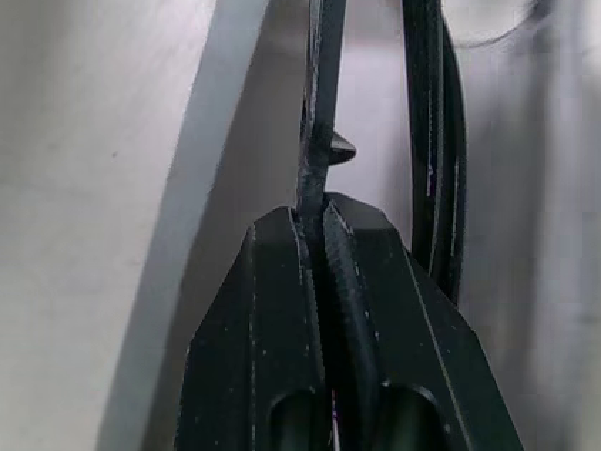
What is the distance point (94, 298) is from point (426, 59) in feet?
0.412

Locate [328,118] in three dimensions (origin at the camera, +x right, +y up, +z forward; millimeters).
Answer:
(4, 17, 89)

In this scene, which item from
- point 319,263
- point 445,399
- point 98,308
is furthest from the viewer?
point 98,308

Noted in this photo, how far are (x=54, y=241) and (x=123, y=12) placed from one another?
0.084 meters

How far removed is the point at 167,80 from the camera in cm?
18.2

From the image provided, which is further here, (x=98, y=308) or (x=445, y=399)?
(x=98, y=308)

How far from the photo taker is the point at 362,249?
0.073m

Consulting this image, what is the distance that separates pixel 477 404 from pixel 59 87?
6.85 inches

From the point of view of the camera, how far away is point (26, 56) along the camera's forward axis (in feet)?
0.617

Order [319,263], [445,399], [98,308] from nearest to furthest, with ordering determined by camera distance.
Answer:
[445,399], [319,263], [98,308]

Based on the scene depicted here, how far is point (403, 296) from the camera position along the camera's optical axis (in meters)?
0.068

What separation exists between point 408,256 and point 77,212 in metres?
0.134

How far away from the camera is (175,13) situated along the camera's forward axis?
0.188 metres

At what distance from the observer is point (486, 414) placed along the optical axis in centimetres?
6.2

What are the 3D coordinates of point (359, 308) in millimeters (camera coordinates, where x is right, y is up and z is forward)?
(7, -10, 67)

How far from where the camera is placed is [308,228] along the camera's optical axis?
86 mm

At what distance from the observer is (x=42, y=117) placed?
18.4 cm

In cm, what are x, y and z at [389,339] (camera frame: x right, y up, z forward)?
(1.0, -1.2, 6.3)

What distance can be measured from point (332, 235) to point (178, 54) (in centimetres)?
12.7

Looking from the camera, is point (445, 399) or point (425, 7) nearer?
point (445, 399)

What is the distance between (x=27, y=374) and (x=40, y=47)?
0.367 feet

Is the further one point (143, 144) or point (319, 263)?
point (143, 144)

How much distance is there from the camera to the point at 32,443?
0.165m
